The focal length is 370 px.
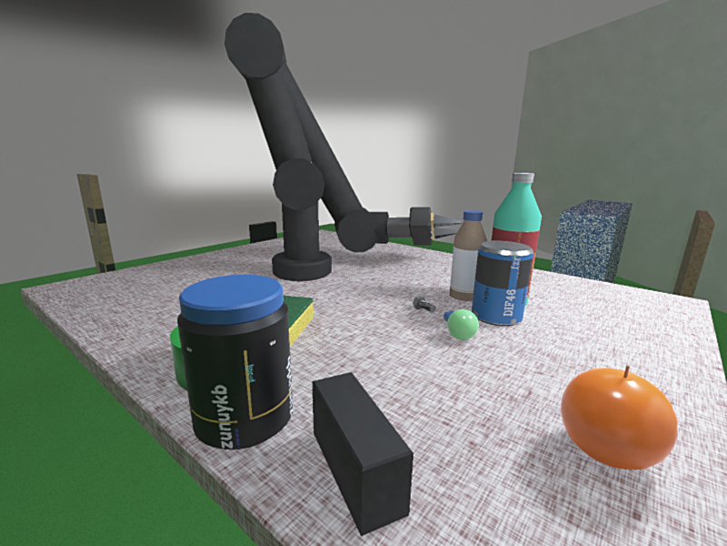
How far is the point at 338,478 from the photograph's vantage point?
26.6 centimetres

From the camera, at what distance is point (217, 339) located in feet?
0.877

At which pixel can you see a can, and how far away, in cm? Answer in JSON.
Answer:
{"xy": [502, 282], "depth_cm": 51.2}

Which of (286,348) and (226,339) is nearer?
(226,339)

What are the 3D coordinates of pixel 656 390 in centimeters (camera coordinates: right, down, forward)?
(21.8, 8.8, 27.8)

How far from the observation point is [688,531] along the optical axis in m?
0.243

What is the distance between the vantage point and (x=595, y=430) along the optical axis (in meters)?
0.274

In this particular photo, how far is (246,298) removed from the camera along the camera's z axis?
0.282 metres

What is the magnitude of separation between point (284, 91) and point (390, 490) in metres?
0.617

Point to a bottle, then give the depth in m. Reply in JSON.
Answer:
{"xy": [466, 256], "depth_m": 0.603}

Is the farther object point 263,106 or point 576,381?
point 263,106

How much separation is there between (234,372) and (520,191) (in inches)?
18.95

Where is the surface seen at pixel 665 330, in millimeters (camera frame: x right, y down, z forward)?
(428, 82, 529)

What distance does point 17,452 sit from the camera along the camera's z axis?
1516 mm

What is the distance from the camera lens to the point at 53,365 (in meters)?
2.133

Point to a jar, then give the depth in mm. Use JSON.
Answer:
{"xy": [236, 359], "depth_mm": 275}

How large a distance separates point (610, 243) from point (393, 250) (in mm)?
1577

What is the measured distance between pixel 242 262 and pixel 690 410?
2.493 ft

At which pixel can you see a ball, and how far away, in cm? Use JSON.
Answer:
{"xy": [463, 325], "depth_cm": 47.1}

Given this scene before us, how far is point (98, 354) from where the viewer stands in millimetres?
443

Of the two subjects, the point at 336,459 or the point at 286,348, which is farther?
the point at 286,348
